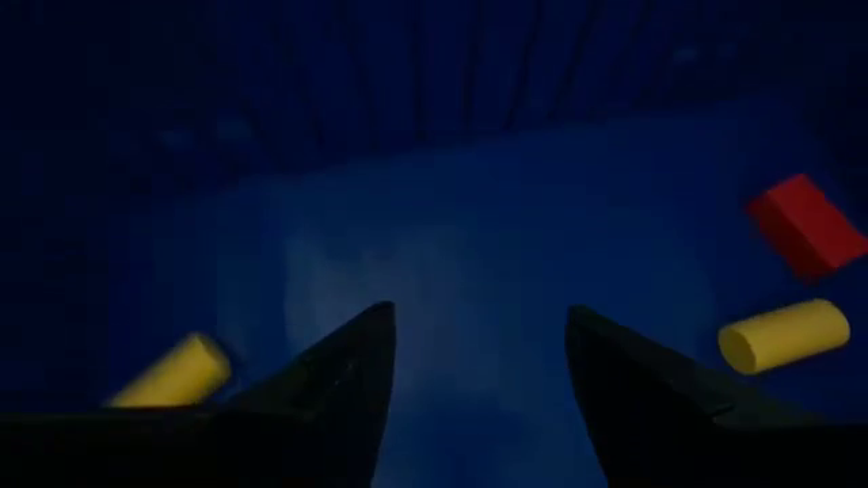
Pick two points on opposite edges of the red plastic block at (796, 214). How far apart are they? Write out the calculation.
True span ≈ 6.1 cm
Endpoints: (772, 186), (840, 266)
Span in pixels = √((840 - 772)² + (266 - 186)²) = 105 px
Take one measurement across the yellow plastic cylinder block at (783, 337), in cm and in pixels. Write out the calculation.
True span ≈ 3.0 cm
Endpoints: (775, 311), (792, 362)
Span in pixels = √((792 - 775)² + (362 - 311)²) = 54 px
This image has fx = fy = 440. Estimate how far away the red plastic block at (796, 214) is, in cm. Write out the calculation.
Distance = focal length × true span / span in pixels = 440 × 6.1 / 105 = 25.6 cm
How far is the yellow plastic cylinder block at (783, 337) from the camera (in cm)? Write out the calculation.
Distance = focal length × true span / span in pixels = 440 × 3.0 / 54 = 24.4 cm
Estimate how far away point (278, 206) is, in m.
0.30
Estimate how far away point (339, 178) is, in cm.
31.0
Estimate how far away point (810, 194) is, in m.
0.28
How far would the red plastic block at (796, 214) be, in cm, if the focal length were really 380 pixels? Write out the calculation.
Distance = focal length × true span / span in pixels = 380 × 6.1 / 105 = 22.1 cm
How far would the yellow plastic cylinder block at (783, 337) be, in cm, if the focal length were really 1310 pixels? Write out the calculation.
Distance = focal length × true span / span in pixels = 1310 × 3.0 / 54 = 72.8 cm
